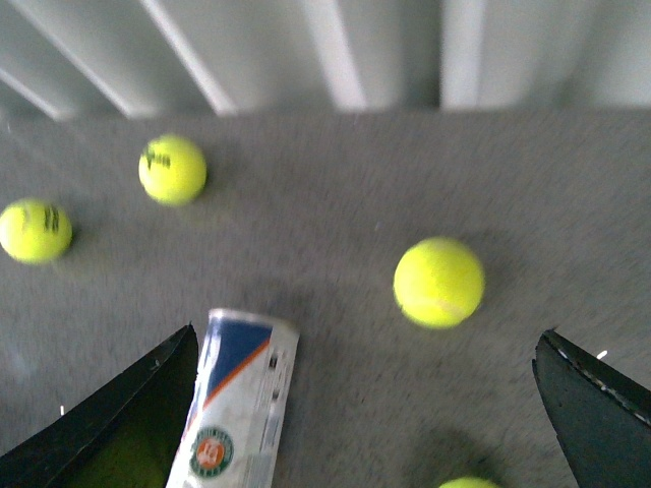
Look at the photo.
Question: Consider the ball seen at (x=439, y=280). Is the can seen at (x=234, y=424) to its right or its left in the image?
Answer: left

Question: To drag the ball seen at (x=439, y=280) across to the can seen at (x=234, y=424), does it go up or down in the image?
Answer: down

